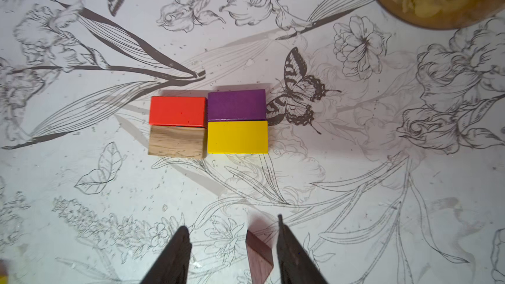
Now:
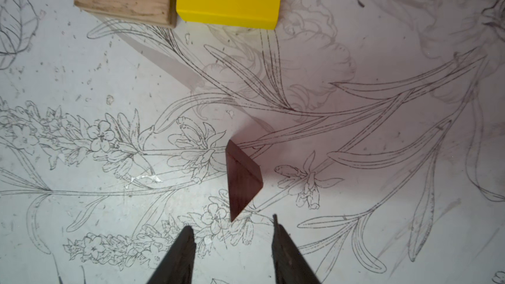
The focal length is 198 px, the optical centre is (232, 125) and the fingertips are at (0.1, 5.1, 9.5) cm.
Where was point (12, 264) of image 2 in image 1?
out of view
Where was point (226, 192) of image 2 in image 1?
[249, 271]
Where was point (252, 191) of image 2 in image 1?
[267, 271]
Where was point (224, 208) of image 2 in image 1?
out of view
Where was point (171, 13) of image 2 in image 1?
[204, 153]
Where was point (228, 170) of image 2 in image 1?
[248, 254]
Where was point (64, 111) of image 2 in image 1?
[134, 218]
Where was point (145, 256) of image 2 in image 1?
out of view
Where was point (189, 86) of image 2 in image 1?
[217, 194]
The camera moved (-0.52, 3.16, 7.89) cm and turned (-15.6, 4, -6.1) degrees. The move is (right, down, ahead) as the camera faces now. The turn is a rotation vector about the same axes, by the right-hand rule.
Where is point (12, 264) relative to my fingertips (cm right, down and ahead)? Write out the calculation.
Match in image 1: out of view, so can't triangulate
Estimated depth ≈ 16.7 cm
Right of the camera ≈ -18.6 cm
Down from the camera ≈ 11.0 cm
From the fingertips = (right, down, depth) - fingertips = (-18.6, 11.0, 16.7) - (0.1, 5.1, 9.5) = (-18.7, 5.9, 7.2) cm
Between the fingers? no
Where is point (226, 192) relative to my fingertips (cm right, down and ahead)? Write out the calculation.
Match in image 1: (249, 271)
Lens distortion: small
Without the rotation = (249, 271) rotated by (15.6, -4, 6.1) degrees = (223, 200)
Shift in y = 200 - 192 = 8 px, too small to triangulate
Estimated depth ≈ 14.6 cm
Right of the camera ≈ -0.4 cm
Down from the camera ≈ 4.6 cm
From the fingertips = (right, down, depth) - fingertips = (-0.4, 4.6, 14.6) - (0.1, 5.1, 9.5) = (-0.5, -0.5, 5.1) cm
Between the fingers? no
